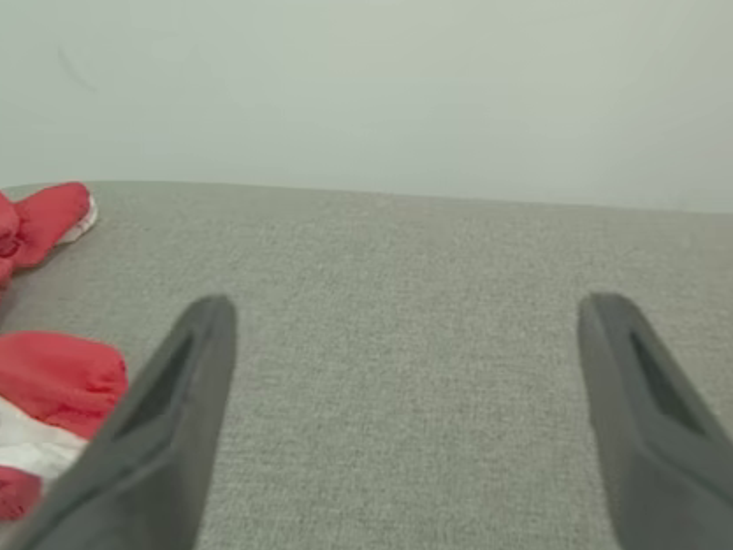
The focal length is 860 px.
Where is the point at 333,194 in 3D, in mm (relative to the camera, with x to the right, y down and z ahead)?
(-18, -44, 476)

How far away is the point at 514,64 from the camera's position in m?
0.596

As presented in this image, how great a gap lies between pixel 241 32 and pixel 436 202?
0.235 m

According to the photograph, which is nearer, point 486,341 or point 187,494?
point 187,494

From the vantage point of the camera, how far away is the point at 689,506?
0.081 m

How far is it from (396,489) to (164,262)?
0.187m

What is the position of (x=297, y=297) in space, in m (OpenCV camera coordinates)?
(-0.029, 0.010, 0.370)

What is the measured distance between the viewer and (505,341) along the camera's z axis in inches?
13.09

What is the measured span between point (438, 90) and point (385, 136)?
0.052 metres

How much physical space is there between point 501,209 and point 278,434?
0.213m

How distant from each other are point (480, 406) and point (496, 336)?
4.6cm

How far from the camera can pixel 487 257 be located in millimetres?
400

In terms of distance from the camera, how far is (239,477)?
274mm

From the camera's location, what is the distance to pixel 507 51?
593mm

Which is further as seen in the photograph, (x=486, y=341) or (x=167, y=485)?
(x=486, y=341)

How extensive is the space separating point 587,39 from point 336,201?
0.239 metres

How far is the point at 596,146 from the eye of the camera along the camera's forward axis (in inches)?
24.17

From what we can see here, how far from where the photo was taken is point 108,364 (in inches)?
10.86

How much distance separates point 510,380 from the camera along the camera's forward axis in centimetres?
31.2

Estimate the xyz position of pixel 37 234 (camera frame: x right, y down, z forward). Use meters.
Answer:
(-0.157, -0.019, 0.411)
